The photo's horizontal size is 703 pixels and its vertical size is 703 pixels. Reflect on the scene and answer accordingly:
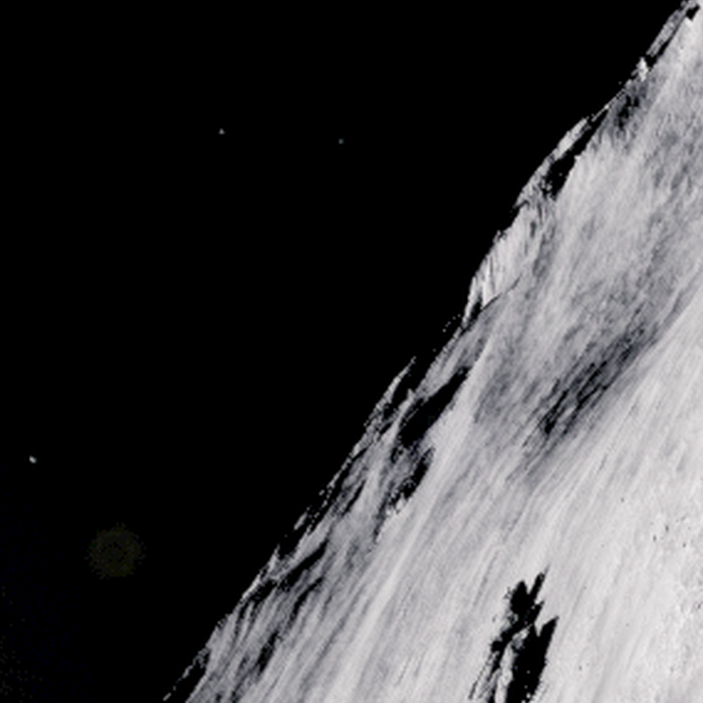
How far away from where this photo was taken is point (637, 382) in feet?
87.4

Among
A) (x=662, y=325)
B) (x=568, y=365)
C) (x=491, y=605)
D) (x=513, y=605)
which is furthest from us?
(x=568, y=365)

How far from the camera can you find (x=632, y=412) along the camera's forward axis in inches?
798

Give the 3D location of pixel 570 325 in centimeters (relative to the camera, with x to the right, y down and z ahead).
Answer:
(2123, -156, 8322)

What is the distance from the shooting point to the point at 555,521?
2096 cm

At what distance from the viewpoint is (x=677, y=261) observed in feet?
175

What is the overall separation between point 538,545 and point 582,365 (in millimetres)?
36043

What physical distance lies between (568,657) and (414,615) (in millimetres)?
34133

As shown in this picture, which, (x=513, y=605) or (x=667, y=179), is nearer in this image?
(x=513, y=605)

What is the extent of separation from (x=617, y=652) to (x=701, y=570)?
1.66 m

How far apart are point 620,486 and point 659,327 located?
26491 millimetres

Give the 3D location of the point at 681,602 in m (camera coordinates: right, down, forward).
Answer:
(2.66, 2.08, 6.47)

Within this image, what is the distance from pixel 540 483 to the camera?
104 ft

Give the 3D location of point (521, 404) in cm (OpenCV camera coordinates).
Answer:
(1511, 556, 7444)

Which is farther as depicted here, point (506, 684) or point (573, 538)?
point (573, 538)

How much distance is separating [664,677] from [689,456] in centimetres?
443

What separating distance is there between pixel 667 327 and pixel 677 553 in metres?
29.1

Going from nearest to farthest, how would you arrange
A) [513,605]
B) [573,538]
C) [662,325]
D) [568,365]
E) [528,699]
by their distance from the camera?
1. [528,699]
2. [573,538]
3. [513,605]
4. [662,325]
5. [568,365]

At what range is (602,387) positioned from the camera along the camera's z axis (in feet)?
127

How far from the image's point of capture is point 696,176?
70.7 metres

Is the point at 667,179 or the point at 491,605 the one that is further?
the point at 667,179

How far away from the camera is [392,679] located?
125ft

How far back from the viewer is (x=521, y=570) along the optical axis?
2379cm
